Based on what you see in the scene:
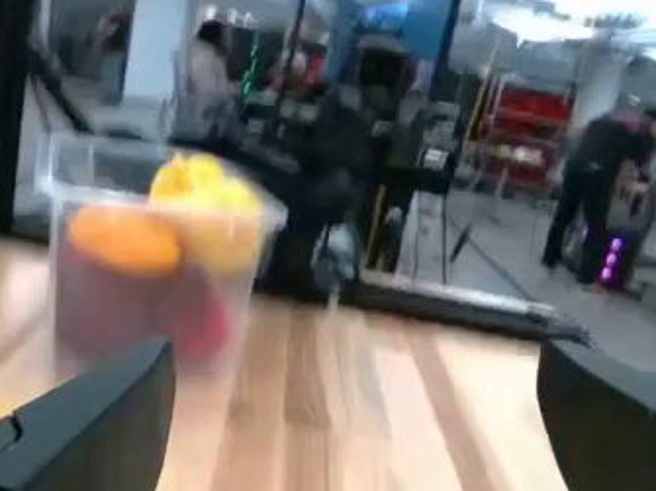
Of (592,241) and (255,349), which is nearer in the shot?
(255,349)

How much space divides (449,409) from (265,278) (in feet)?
0.938

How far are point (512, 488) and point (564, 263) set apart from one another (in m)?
4.635

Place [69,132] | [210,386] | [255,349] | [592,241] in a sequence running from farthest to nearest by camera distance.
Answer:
[592,241] > [69,132] > [255,349] > [210,386]

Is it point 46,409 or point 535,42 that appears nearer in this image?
point 46,409

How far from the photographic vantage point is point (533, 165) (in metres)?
5.047

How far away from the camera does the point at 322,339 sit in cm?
66.7

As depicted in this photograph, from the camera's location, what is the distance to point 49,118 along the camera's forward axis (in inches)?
28.16

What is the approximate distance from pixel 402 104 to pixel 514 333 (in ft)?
1.163

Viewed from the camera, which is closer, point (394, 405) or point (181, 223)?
point (181, 223)

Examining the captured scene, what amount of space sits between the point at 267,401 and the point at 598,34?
16.530 ft

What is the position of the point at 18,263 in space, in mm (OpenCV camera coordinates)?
(-339, 19, 679)

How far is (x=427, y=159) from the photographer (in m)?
0.608

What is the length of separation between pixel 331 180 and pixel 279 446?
1.166ft

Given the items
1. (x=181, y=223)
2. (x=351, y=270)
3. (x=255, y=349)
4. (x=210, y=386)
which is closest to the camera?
(x=181, y=223)

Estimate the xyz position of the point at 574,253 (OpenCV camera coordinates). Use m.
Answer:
(1.807, 0.061, 4.764)

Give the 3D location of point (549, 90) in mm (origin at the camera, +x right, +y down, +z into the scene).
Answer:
(1670, -1171, 4924)

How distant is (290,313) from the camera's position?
715 millimetres

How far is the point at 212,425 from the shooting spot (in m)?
0.459

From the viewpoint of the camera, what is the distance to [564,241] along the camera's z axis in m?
4.762

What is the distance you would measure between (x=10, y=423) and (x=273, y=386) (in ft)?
1.579

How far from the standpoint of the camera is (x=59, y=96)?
70.1cm

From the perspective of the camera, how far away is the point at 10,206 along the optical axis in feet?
2.436
